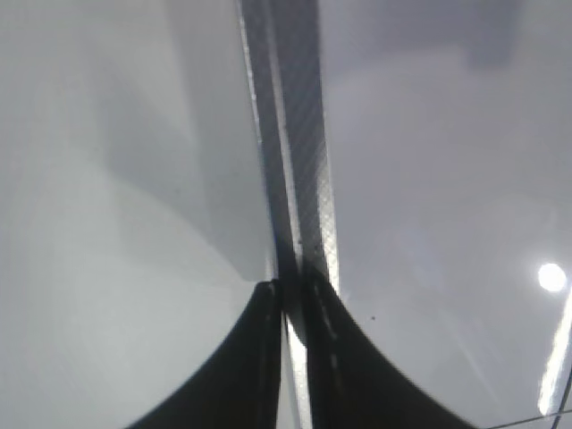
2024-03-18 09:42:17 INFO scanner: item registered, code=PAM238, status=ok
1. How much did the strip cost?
The photo can't tell me that.
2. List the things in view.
There is a long, thin grey and black strip, dark pointed gripper fingers, a pale grey surface with shadows, and some bright reflections.
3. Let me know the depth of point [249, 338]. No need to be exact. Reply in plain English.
From the viewpoint of this photo, point [249, 338] is 87 mm away.
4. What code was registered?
PAM238
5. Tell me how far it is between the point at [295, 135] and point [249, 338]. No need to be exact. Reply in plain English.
The estimated distance from point [249, 338] to the point at [295, 135] is 57 mm.
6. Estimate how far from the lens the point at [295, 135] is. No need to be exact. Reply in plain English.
Judging by eye, the point at [295, 135] is 121 mm from the camera.
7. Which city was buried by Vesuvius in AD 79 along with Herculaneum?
Pompeii was buried by that eruption.
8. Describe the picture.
A close-up view shows dark gripper fingertips meeting at a long, shiny strip that runs over a smooth pale surface with soft shadows and bright glare.
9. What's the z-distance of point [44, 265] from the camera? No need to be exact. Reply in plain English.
The camera is separated from point [44, 265] by 126 mm.
